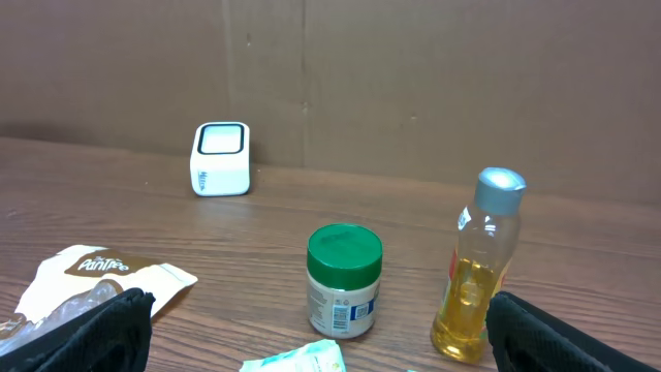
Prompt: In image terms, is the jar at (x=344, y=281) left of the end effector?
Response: No.

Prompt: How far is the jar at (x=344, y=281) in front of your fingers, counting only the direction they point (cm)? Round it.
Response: Approximately 14 centimeters.

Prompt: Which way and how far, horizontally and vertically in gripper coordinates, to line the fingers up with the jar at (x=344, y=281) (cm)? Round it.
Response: Right by 1 centimeter, down by 11 centimeters.

